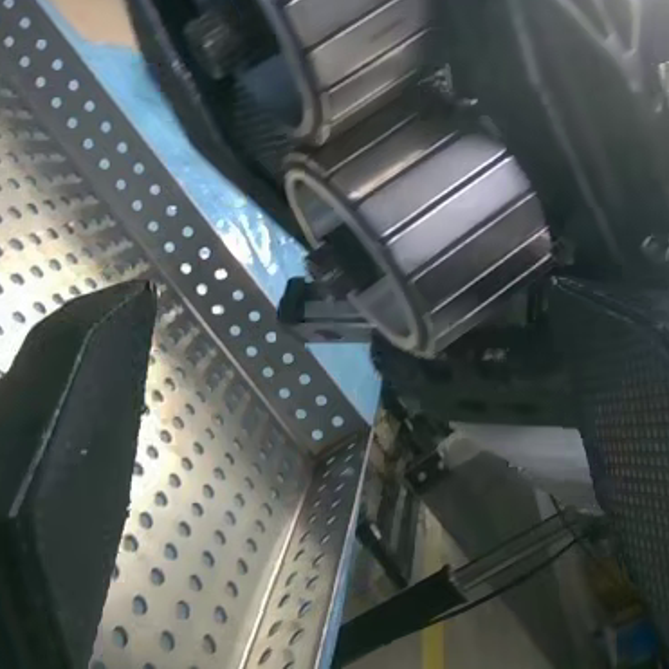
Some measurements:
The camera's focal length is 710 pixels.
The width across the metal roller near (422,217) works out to 2.8 cm.
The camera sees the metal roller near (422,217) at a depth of 8.9 cm.
